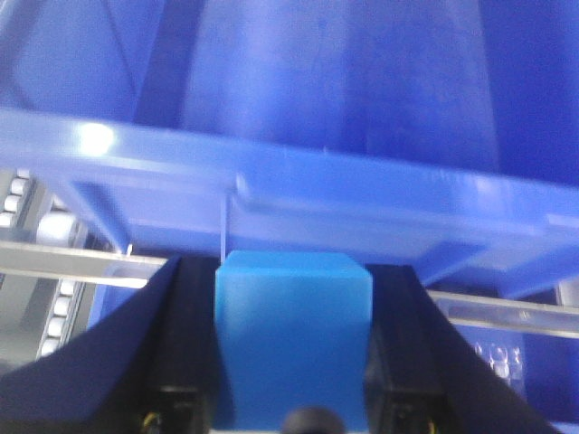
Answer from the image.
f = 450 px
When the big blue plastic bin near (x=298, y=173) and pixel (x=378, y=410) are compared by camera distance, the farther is the big blue plastic bin near (x=298, y=173).
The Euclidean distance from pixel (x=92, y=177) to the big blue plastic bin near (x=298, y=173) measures 7.8 centimetres.
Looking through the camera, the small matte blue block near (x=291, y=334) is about 9.5 centimetres away.
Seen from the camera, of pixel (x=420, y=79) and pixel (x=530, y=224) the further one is pixel (x=420, y=79).
